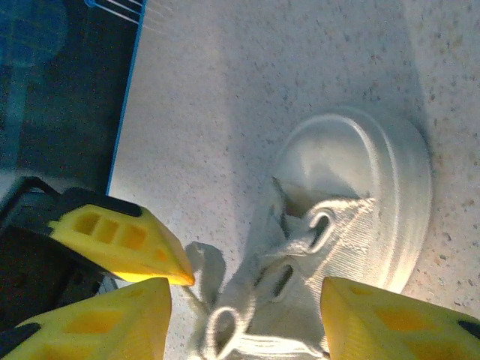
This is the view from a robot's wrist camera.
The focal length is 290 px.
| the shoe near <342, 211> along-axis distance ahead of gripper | 4.9 centimeters |
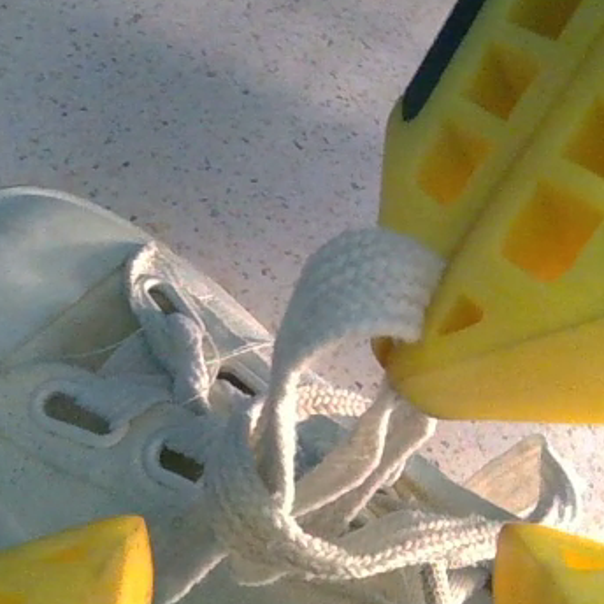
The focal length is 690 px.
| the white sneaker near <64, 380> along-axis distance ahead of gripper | 6.6 centimeters |
